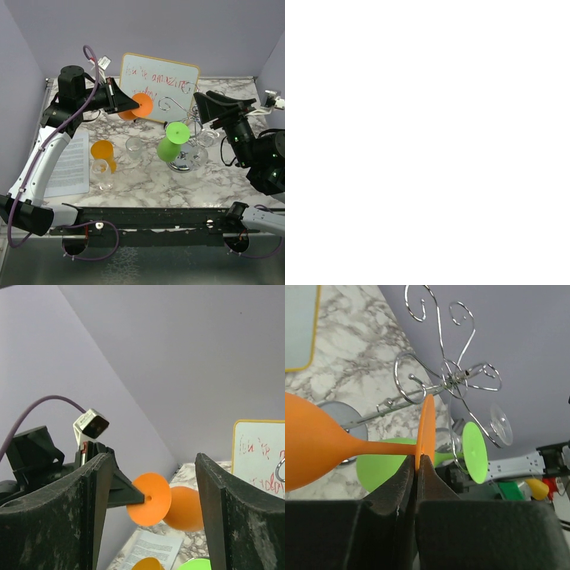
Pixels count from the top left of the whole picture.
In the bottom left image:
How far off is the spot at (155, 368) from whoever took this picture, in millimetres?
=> 843 mm
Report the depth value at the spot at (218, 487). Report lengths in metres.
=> 0.087 m
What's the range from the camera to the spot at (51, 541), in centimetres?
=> 7.1 cm
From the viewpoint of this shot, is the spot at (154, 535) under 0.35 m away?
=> no
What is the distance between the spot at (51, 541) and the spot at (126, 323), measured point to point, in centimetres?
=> 81.7 cm
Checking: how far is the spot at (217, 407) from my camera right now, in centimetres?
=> 78.6 cm
